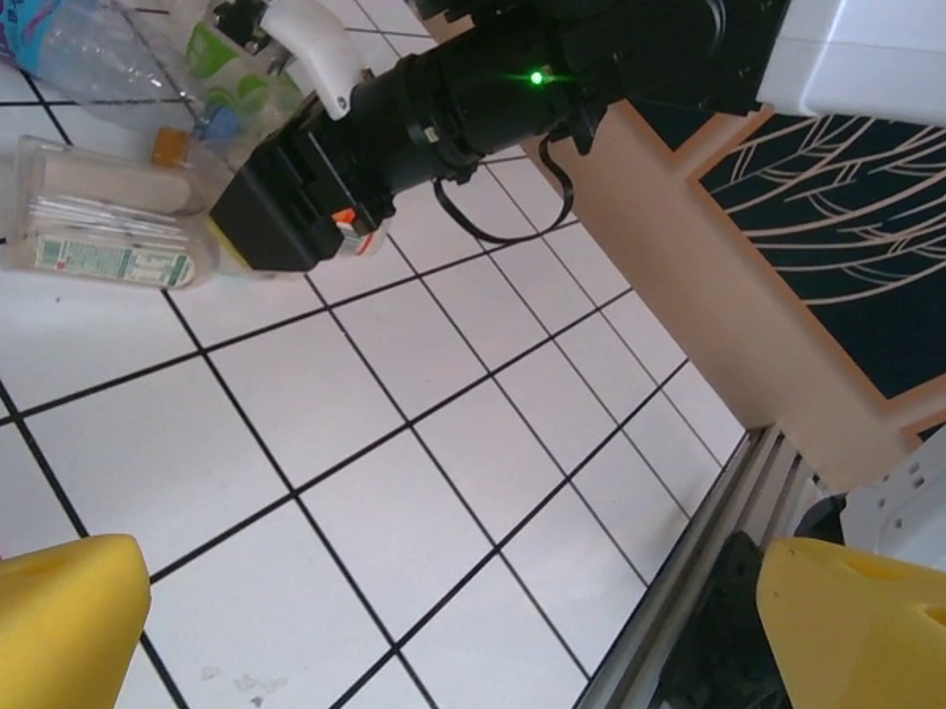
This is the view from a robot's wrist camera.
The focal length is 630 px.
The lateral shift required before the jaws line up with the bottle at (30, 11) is 0.243 m to the left.
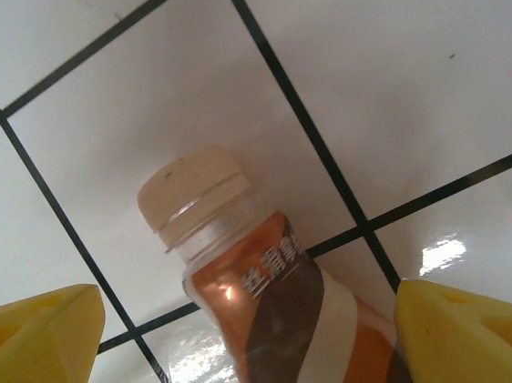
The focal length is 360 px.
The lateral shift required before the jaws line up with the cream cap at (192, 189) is 0.017 m to the left.
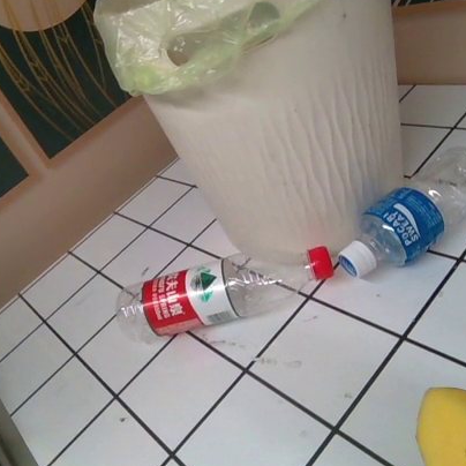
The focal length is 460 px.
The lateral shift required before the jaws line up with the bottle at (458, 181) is 0.260 m to the right.
